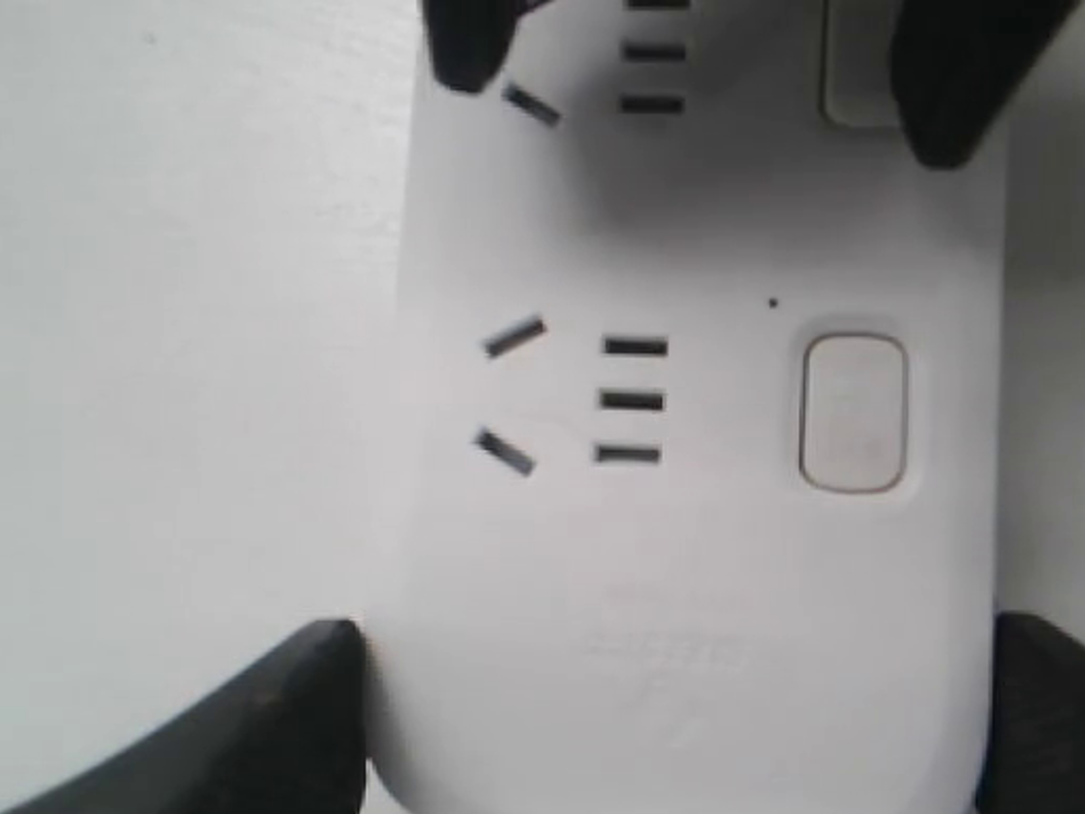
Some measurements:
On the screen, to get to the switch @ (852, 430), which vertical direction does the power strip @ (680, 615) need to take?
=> up
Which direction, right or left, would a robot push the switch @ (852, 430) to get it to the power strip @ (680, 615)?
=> left
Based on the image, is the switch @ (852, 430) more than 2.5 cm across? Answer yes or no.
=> no
